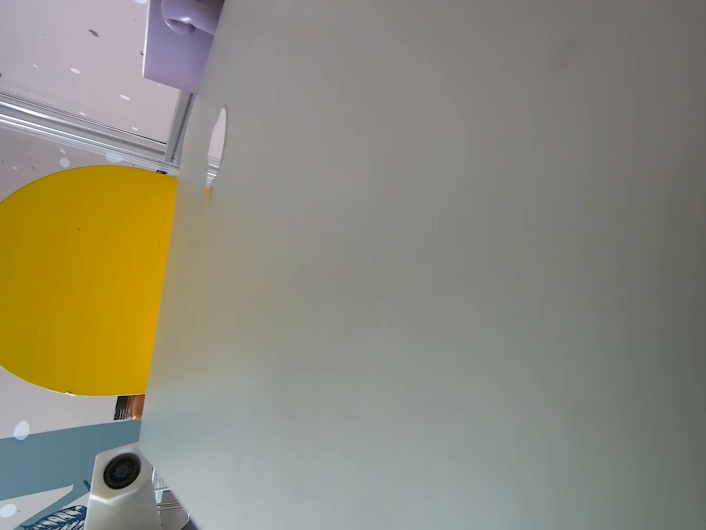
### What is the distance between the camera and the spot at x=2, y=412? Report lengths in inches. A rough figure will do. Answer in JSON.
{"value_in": 23}

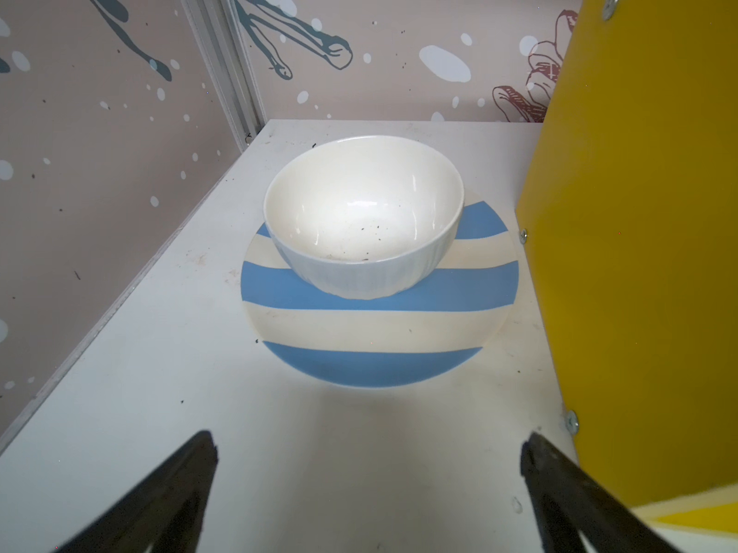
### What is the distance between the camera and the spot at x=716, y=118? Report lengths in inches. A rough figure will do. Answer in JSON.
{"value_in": 3}

